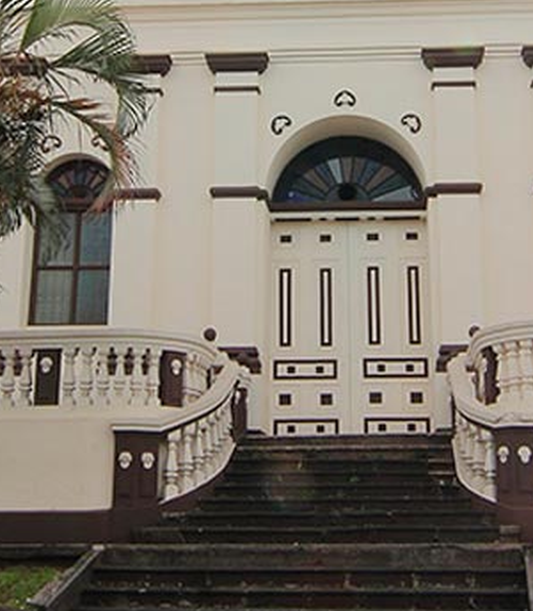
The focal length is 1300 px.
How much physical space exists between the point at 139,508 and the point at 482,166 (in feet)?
19.4

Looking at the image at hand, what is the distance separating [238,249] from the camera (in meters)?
14.5

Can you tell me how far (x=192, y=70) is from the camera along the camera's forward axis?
50.1 feet

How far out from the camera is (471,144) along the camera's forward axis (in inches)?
575

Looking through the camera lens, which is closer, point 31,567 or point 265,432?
point 31,567

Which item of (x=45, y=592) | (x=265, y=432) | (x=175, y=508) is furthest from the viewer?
(x=265, y=432)

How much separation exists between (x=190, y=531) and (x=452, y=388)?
9.75 feet

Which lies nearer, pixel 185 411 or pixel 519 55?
pixel 185 411

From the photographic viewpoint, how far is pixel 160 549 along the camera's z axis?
33.7 ft

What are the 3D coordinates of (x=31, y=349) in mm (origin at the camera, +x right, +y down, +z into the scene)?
(-2064, 378, 11527)

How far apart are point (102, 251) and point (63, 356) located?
3.73 metres

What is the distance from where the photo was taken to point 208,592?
9.77 metres

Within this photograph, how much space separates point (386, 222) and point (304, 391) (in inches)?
86.6

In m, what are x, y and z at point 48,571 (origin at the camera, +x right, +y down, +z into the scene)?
(-1.64, 2.00, 10.03)

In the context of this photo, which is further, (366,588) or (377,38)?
(377,38)

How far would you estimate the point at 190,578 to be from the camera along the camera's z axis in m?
10.0

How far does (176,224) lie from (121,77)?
3.92m

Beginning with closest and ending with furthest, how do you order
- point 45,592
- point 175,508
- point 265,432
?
point 45,592 → point 175,508 → point 265,432

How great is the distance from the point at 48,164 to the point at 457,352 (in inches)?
202

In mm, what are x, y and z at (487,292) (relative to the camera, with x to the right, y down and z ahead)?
(2427, -146, 14235)

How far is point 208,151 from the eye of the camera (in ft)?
49.1

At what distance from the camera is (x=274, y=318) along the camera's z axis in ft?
48.3

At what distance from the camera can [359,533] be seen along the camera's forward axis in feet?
36.0
